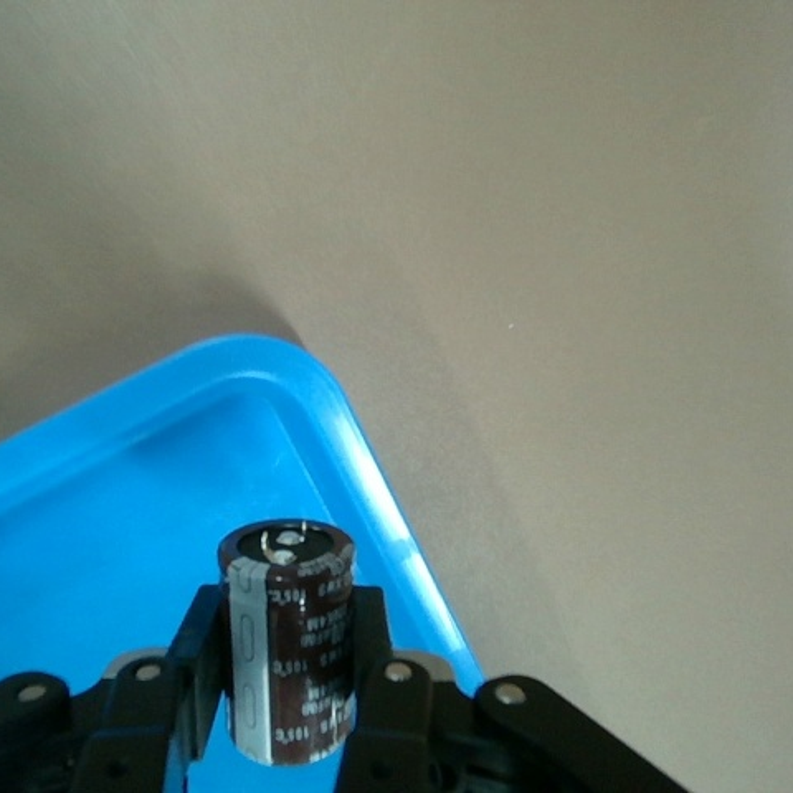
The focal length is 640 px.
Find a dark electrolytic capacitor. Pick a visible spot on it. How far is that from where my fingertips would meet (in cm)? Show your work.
Where the fingertips would meet: pixel (288, 645), depth ≈ 16.4 cm
Dark electrolytic capacitor: pixel (286, 635), depth ≈ 12.7 cm
Ahead = object depth - fingertip depth = 12.7 - 16.4 = -3.7 cm
Right of the fingertips ≈ 0.2 cm
Down from the fingertips ≈ -1.6 cm
Total distance = √(ahead² + right² + down²) = √((-3.7)² + 0.2² + (-1.6)²) = 4.0 cm
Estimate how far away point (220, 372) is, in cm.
19.8
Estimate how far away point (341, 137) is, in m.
0.220
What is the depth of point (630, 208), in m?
0.242
